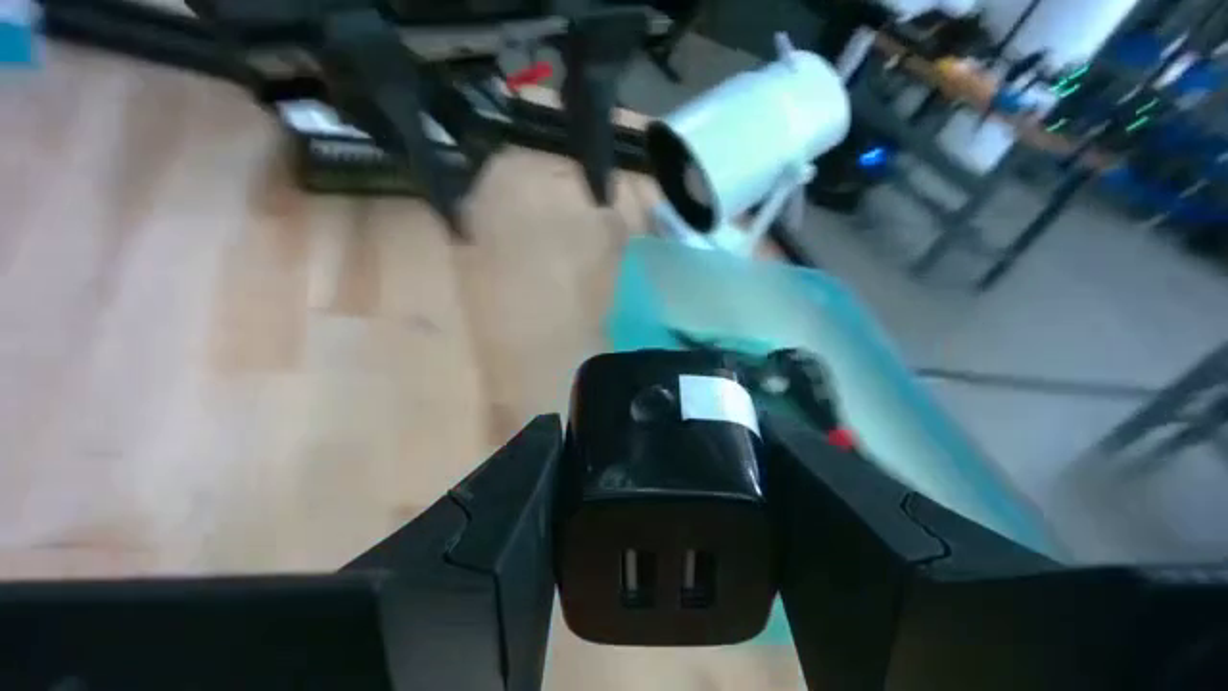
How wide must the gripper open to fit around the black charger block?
29 mm
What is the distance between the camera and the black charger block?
84 mm
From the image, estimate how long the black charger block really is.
46 mm
